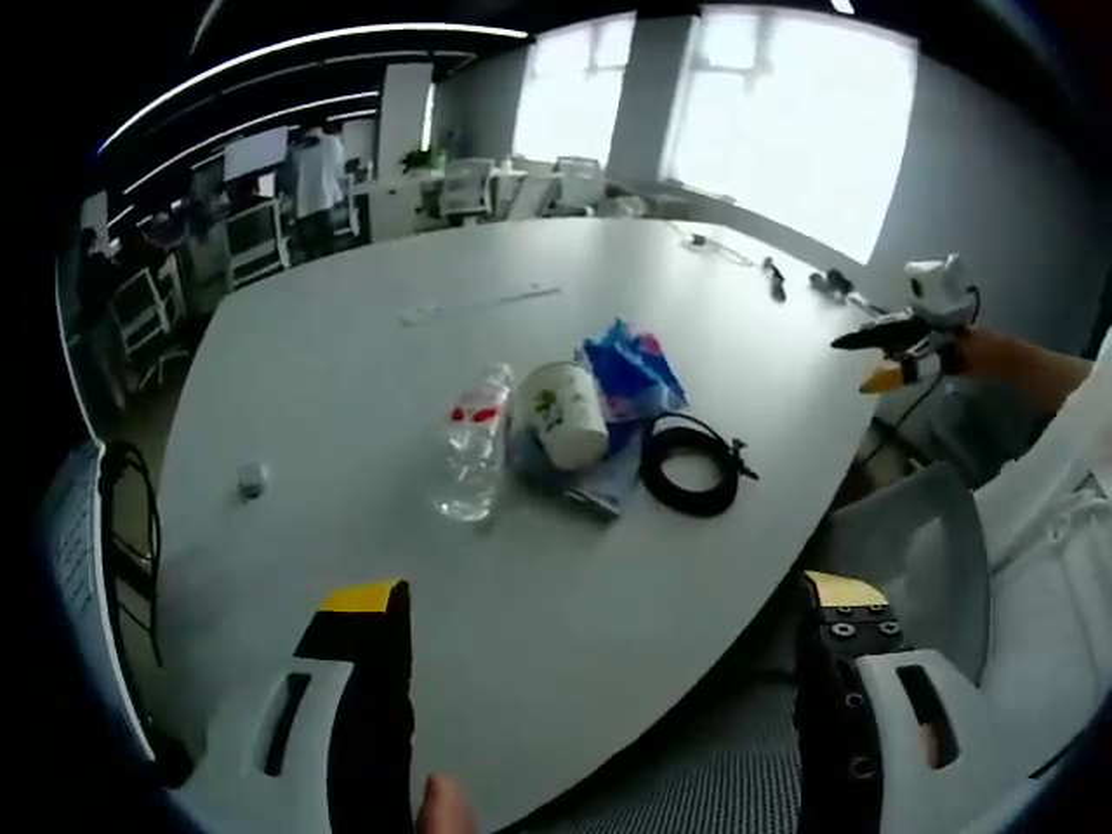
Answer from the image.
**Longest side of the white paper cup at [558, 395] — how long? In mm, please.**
roughly 97 mm

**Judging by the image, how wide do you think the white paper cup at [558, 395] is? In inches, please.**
roughly 2.5 in

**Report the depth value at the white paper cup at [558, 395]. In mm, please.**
roughly 314 mm

